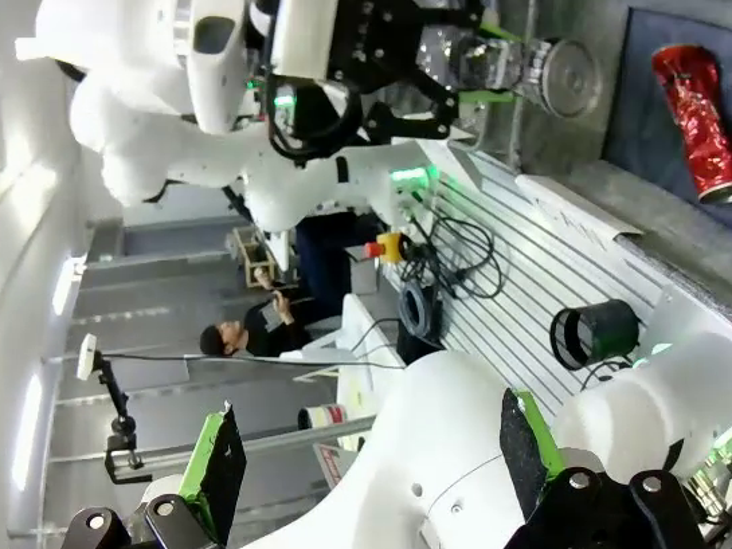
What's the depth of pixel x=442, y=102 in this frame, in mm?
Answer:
Somewhere near 312 mm.
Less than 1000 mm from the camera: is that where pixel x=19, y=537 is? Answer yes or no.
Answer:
No.
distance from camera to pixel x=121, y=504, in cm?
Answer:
About 241.3 cm.
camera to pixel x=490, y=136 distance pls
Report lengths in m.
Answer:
Looks like 0.504 m.
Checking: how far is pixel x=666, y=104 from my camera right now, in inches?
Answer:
14.4 in, roughly.
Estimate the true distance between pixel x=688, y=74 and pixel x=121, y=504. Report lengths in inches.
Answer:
About 121.4 in apart.
